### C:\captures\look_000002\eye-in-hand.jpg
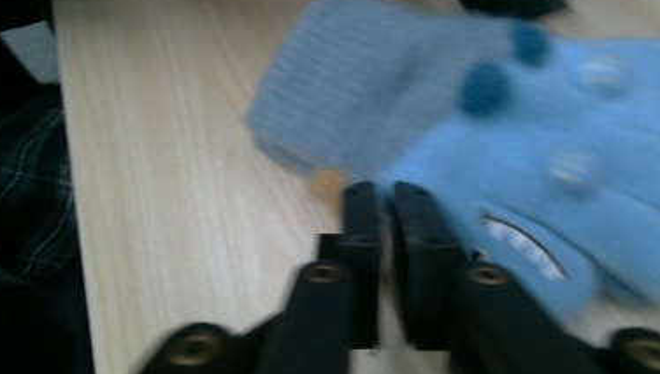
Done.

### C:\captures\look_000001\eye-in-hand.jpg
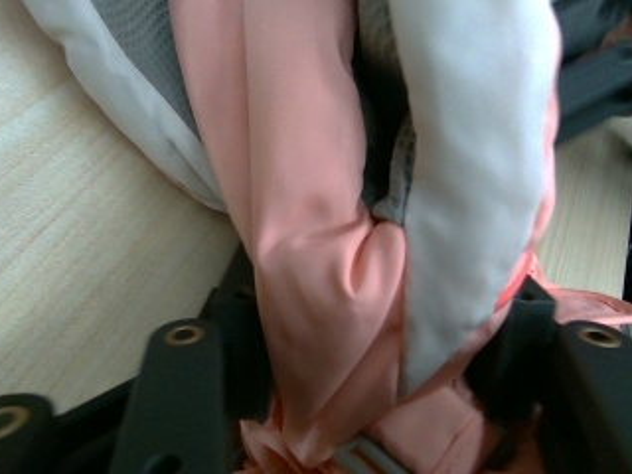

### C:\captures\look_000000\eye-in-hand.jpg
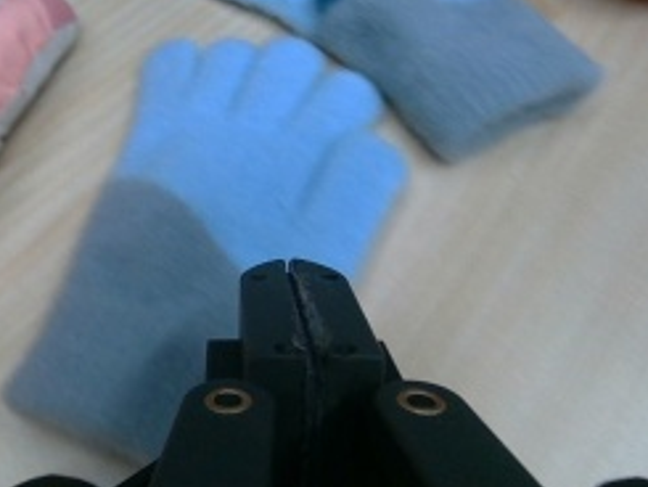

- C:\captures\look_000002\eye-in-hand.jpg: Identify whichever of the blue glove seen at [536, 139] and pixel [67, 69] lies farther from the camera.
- Pixel [67, 69] is farther.
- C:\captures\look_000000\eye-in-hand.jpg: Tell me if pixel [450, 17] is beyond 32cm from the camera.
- no
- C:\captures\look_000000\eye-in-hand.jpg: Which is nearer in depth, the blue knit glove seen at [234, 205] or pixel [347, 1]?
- the blue knit glove seen at [234, 205]
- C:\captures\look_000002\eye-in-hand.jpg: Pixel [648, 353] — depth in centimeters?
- It's roughly 5.0cm from the lens.
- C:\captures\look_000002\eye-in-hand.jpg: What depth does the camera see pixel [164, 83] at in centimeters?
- It's 17.3cm away.
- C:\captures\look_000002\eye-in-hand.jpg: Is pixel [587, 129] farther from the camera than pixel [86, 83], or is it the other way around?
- Probably pixel [86, 83].
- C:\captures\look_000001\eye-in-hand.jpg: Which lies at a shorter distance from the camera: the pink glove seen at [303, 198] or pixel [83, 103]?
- I'd say the pink glove seen at [303, 198].
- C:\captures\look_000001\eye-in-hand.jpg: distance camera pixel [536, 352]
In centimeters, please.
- I'd estimate 7.4cm.
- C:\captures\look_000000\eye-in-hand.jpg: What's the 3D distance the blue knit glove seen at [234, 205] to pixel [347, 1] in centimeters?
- Approximately 7.6cm.
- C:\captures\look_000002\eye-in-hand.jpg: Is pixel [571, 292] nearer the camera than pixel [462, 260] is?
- no
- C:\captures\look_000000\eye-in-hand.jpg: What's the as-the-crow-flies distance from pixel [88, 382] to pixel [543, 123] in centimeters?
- Somewhere around 15.1cm.
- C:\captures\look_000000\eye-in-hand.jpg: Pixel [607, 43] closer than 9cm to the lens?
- no
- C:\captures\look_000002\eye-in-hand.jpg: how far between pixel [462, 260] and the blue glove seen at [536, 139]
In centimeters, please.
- Best guess: 5.1cm.
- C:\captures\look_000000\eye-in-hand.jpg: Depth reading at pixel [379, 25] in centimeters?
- Looks like 18.0cm.
